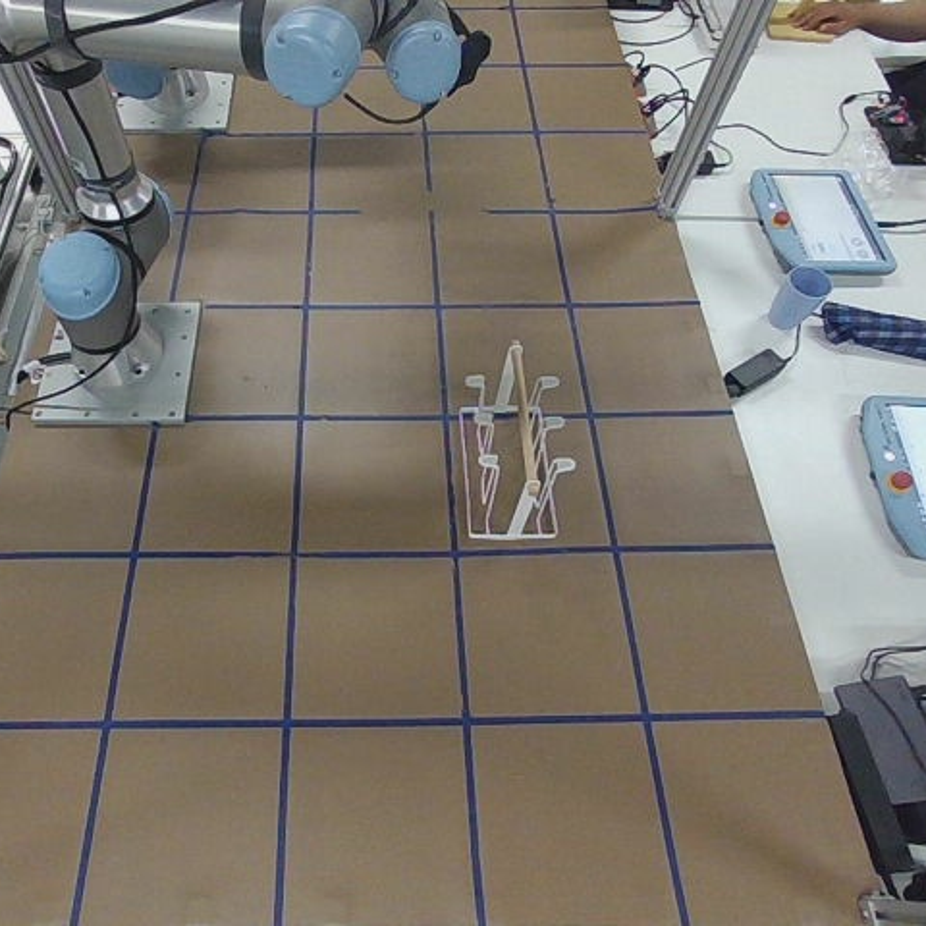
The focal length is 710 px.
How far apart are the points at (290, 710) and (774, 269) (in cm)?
126.2
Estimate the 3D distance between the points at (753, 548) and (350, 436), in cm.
63.3
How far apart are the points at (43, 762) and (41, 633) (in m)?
0.17
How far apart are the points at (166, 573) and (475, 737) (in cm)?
49.4
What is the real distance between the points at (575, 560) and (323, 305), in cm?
62.9
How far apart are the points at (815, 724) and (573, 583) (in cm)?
34.8
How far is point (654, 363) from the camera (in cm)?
122.3
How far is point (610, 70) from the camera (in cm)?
164.2
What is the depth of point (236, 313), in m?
1.29
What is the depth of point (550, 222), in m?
1.40
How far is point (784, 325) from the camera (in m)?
1.35
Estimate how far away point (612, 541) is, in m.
1.07
